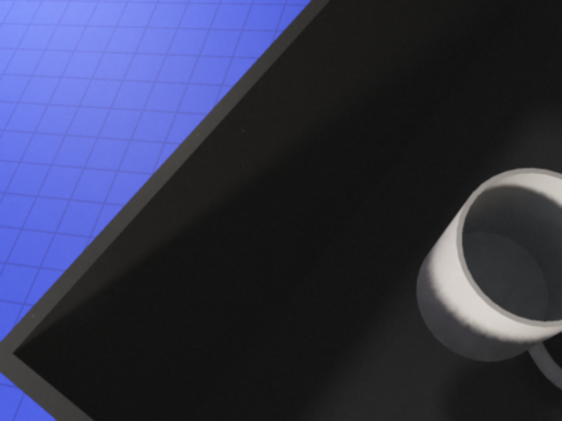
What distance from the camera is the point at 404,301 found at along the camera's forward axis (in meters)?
0.677

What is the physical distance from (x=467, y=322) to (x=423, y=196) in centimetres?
24.8

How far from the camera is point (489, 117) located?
29.69 inches

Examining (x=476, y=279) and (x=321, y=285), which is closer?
(x=476, y=279)

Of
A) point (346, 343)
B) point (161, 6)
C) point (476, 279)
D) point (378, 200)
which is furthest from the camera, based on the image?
point (161, 6)

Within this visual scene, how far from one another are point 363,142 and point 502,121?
0.464ft

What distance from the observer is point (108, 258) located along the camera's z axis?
0.503 meters

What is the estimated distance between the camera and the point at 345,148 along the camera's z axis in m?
0.671

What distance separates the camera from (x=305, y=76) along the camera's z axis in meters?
0.583

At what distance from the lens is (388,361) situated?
2.143ft

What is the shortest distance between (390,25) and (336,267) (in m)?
0.199

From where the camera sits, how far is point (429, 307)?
533 millimetres

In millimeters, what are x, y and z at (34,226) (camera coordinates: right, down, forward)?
(-231, 15, 810)

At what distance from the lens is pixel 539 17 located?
80.2 cm

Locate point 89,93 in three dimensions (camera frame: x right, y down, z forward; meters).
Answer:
(-0.197, -0.121, 0.891)

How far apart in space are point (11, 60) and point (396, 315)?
53.3 centimetres

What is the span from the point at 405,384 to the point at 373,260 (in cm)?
10.9

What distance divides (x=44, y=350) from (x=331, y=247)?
0.291 meters

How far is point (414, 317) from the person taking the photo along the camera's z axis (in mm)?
668

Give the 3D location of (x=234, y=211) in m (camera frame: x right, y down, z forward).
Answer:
(-0.032, 0.001, 0.586)

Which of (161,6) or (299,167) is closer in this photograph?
(299,167)

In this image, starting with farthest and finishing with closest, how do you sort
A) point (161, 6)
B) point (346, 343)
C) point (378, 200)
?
point (161, 6), point (378, 200), point (346, 343)
